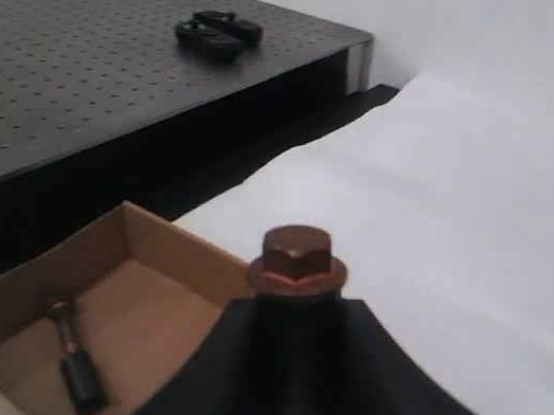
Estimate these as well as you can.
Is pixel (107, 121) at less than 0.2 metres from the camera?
Nope
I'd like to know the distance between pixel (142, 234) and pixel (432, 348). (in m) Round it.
Approx. 0.21 metres
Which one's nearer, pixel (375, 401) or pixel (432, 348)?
Pixel (375, 401)
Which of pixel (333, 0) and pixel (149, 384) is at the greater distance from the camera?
Pixel (333, 0)
